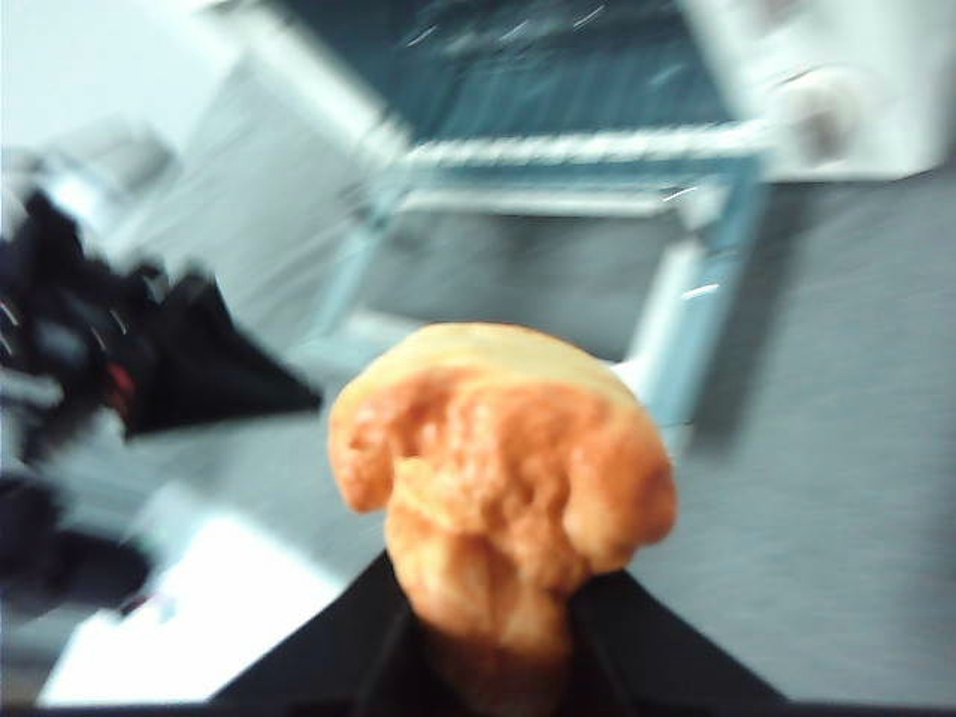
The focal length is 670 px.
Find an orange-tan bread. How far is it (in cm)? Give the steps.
Pixel: (501, 471)
Endpoints: (395, 569), (658, 430)
Size in pixels = √((658 - 395)² + (569 - 430)²) = 297 px
True size ≈ 3.6 cm
Distance = focal length · true size / size in pixels = 670 · 3.6 / 297 = 8.1 cm
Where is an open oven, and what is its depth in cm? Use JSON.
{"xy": [568, 90], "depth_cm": 46.1}
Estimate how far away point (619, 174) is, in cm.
39.5
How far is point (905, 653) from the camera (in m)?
0.250
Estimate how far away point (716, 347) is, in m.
0.345
